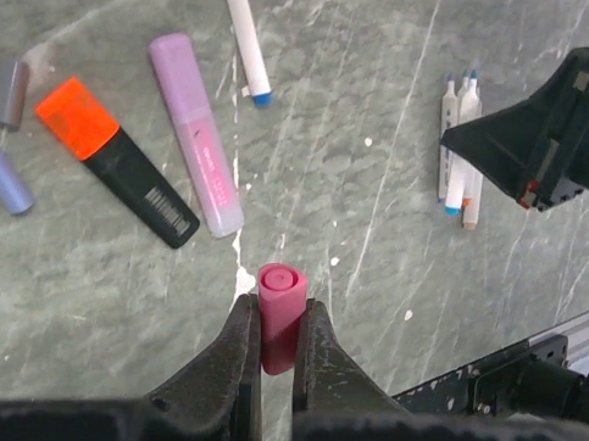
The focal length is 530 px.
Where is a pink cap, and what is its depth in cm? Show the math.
Position in the image: (281, 295)
Edges: (282, 263), (282, 372)
Size in pixels = 372 - 263 = 109 px
Real size: about 2.8 cm
Depth = focal length * real size / size in pixels = 530 * 2.8 / 109 = 13.6 cm
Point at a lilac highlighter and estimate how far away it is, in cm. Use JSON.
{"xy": [196, 135], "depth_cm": 29.8}
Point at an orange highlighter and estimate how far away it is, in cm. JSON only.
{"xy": [115, 166], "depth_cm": 27.2}
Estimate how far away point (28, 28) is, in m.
0.252
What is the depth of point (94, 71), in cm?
27.3
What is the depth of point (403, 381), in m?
0.478
